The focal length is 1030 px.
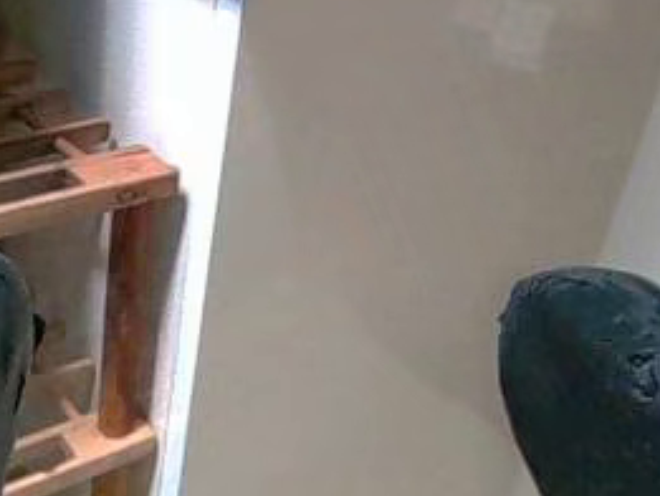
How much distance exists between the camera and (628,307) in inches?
3.44

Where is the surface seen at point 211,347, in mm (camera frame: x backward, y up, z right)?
(-555, -54, -66)

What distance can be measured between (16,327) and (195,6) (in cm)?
39.4

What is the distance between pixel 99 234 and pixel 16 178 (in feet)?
0.325

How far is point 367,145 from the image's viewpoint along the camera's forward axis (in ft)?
1.807

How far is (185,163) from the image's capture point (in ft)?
1.654

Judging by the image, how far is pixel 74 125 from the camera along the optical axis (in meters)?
0.536

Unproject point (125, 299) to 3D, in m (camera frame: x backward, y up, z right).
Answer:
(-0.545, -0.028, -0.112)

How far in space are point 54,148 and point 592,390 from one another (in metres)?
0.474

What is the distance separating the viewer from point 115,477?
614mm

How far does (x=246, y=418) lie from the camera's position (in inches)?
24.02

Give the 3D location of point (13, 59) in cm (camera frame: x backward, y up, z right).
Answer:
(-60.8, 11.7, -19.6)

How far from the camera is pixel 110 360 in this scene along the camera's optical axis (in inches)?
22.44

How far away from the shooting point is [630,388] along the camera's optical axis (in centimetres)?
8.0

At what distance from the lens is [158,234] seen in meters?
0.532
